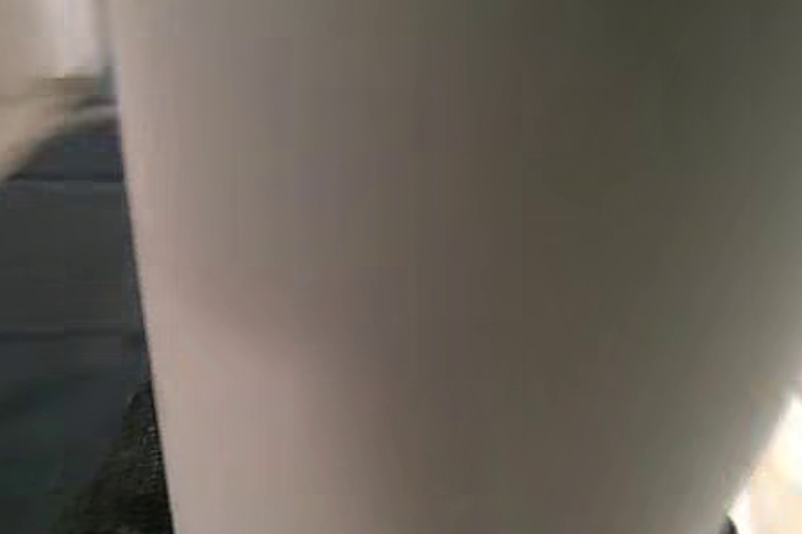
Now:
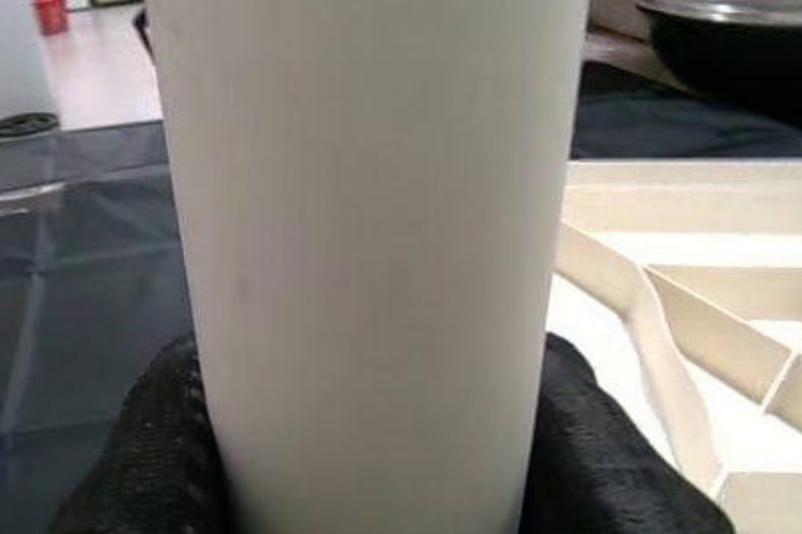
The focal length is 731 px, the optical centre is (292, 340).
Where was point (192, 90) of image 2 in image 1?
moved
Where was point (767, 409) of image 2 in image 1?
out of view
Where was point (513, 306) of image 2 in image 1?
moved
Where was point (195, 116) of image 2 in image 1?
moved
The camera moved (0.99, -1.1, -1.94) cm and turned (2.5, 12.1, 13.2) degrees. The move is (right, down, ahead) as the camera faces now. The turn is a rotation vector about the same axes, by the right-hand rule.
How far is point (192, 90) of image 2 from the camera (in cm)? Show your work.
Same point in image 1: it moved, so can't triangulate
Depth ≈ 5.7 cm
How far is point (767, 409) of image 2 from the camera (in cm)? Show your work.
Same point in image 1: out of view, so can't triangulate
Depth ≈ 34.0 cm
